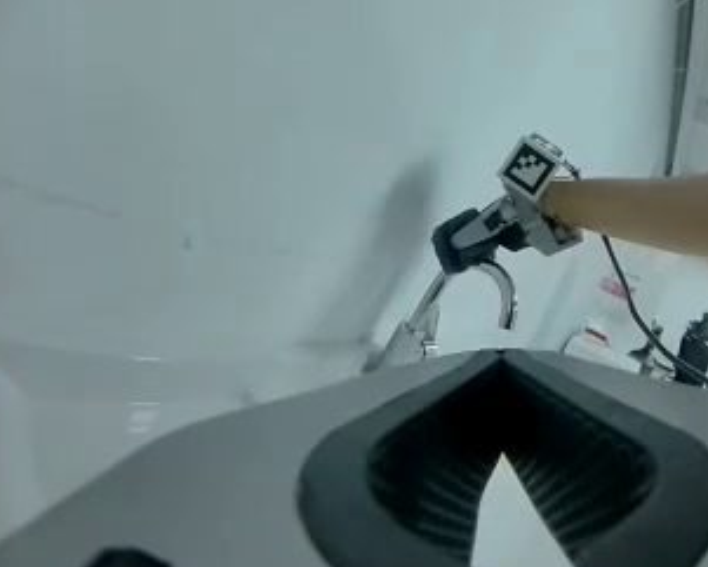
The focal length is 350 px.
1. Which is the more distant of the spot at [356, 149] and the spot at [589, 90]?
The more distant is the spot at [589, 90].
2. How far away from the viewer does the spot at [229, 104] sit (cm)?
I'd say 32 cm.
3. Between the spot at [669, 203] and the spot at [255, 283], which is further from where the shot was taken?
The spot at [255, 283], by depth.
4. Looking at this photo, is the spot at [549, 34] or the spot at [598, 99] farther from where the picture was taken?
The spot at [598, 99].
